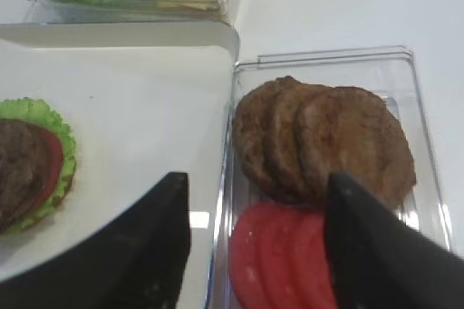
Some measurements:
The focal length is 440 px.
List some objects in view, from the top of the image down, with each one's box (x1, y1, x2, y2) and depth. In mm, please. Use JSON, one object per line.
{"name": "brown burger patty", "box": [232, 76, 299, 201], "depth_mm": 296}
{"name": "brown burger patty", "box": [264, 83, 332, 200], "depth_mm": 284}
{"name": "brown burger patty", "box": [295, 87, 415, 208], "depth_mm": 298}
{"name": "red tomato slice", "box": [24, 126, 63, 217], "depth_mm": 332}

